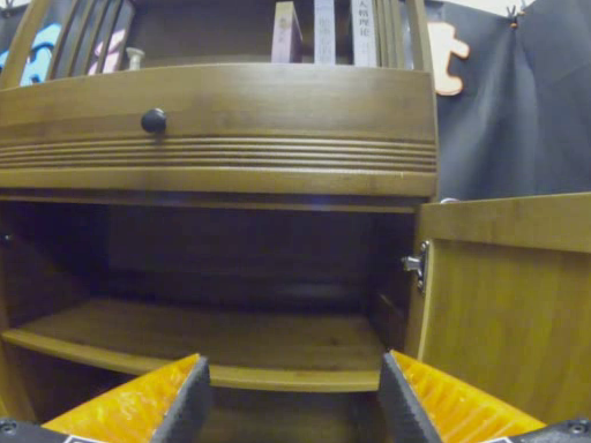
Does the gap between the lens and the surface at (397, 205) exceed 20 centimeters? Yes.
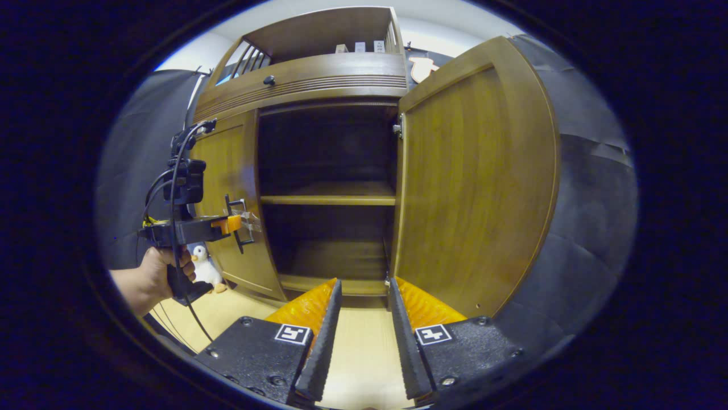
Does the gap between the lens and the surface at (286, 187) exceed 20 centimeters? Yes.
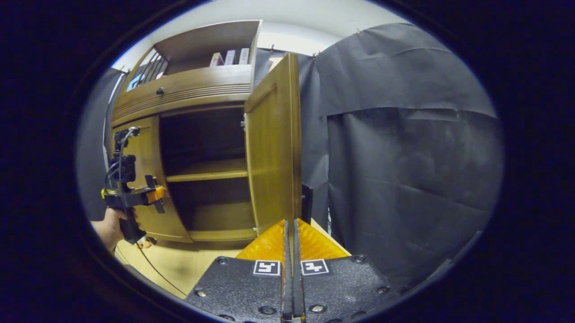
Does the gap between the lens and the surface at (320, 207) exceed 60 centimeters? Yes.
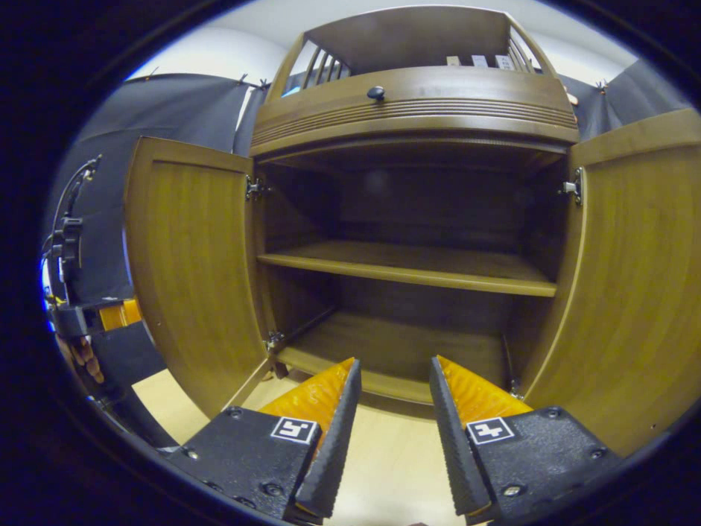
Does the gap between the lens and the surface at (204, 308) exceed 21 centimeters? Yes.
